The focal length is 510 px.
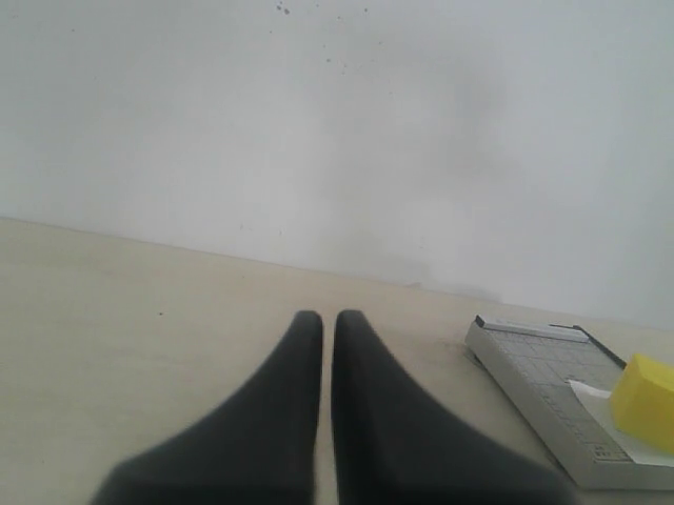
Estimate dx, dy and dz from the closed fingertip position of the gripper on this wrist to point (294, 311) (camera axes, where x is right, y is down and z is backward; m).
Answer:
(-0.042, 0.070, -0.486)

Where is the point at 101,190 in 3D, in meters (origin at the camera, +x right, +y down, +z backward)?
(-0.280, -0.048, -0.628)

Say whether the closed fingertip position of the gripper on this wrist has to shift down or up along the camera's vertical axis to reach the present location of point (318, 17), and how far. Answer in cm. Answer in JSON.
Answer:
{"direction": "up", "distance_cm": 27.6}

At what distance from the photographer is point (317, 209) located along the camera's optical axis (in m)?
0.69

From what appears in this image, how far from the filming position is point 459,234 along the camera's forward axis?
0.76 meters

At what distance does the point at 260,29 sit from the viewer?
0.59m

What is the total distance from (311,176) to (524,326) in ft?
1.10

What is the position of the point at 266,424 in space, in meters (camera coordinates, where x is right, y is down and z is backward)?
(-0.008, 0.026, -0.068)

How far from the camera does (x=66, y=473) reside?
0.34 meters

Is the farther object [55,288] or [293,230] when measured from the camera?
[293,230]

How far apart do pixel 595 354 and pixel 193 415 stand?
504 mm

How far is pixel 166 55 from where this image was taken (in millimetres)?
580

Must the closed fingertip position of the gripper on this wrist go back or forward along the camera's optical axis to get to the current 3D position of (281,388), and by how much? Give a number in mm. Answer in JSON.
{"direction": "back", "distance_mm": 42}

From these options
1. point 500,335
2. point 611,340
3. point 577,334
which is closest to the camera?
point 500,335

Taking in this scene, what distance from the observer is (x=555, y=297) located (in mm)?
842

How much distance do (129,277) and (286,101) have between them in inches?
10.99

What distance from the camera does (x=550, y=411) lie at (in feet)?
1.64

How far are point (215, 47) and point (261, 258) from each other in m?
0.28

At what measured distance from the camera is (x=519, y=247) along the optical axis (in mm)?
786

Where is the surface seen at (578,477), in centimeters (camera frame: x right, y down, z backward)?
(22.3, 22.1, -45.8)

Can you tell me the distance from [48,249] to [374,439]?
613 mm

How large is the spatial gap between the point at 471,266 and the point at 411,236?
11.8cm

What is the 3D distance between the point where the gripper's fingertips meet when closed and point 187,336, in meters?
0.42

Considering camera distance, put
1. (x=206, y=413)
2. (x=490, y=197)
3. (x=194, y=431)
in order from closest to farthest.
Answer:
1. (x=194, y=431)
2. (x=206, y=413)
3. (x=490, y=197)

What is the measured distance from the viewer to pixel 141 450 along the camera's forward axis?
1.213 ft

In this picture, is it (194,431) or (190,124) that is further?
(190,124)
